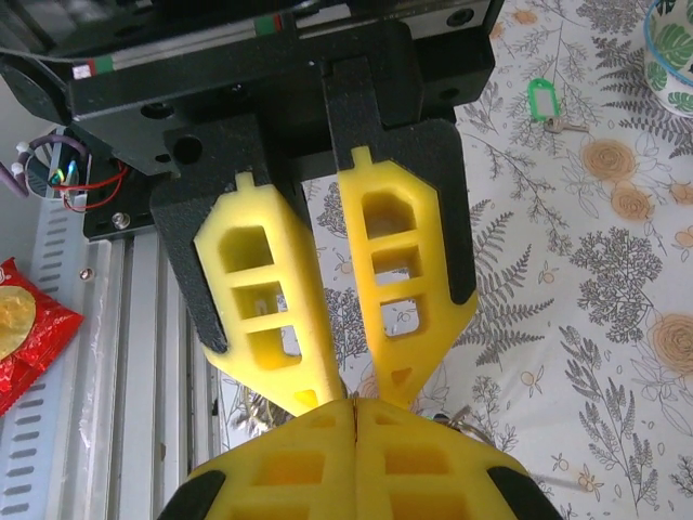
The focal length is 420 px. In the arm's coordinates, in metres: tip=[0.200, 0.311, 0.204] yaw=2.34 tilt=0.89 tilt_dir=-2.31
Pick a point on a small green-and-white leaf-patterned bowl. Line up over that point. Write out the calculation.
Small green-and-white leaf-patterned bowl: pixel (661, 75)
Going straight down, the gripper lands at: (377, 446)
Error right in the picture ≈ 0.220 m
Error up in the picture ≈ 0.243 m
Picture right, in the arm's axes = (cos(yaw), sin(yaw)) = (cos(2.34), sin(2.34)) = (-0.696, 0.718)
Picture up, in the arm's axes = (-sin(yaw), cos(yaw)) = (-0.718, -0.696)
Move = error right × picture right + error up × picture up = 0.220 × (-0.696, 0.718) + 0.243 × (-0.718, -0.696) = (-0.328, -0.011) m
New position = tip + move = (0.200, 0.311) + (-0.328, -0.011) = (-0.128, 0.300) m
Distance to move = √((-0.328)² + (-0.011)²) = 0.328 m
Lined up before the move (within 0.02 m)? 0.328 ≥ 0.02, so no
